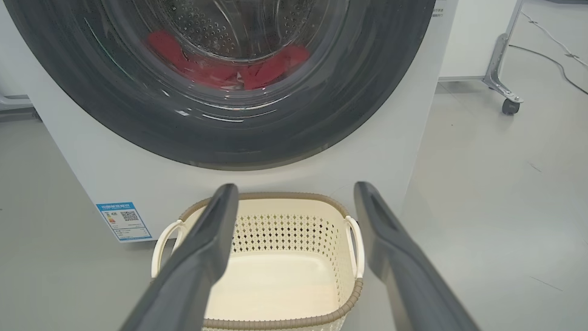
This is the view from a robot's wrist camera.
> Point (318,42) is how far from the camera?
Options: 37.5 cm | 113.3 cm | 65.1 cm
37.5 cm
> Tell me the distance from the viewpoint to point (277,197).
Options: 49.3 cm | 11.9 cm | 24.2 cm
49.3 cm
> Say the depth of point (260,150).
Options: 40.4 cm | 74.0 cm | 12.0 cm | 22.0 cm
40.4 cm
> I'm wondering how far point (554,82) is from point (516,80).
Options: 27.2 cm | 14.6 cm
14.6 cm
> Estimate the camera's range to point (230,56).
Options: 40.4 cm | 18.9 cm
40.4 cm
> Pick the nearer of point (434,87) and point (516,80).
Options: point (516,80) | point (434,87)
point (434,87)
> Quick one: depth of point (554,82)?
Options: 110.8 cm | 373.5 cm | 685.5 cm | 203.5 cm
110.8 cm
